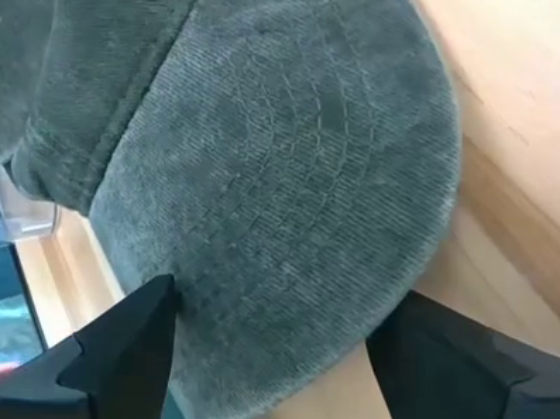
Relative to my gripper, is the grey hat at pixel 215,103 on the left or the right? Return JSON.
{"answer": "left"}
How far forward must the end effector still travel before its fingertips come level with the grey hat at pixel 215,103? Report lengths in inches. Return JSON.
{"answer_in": 0.9}
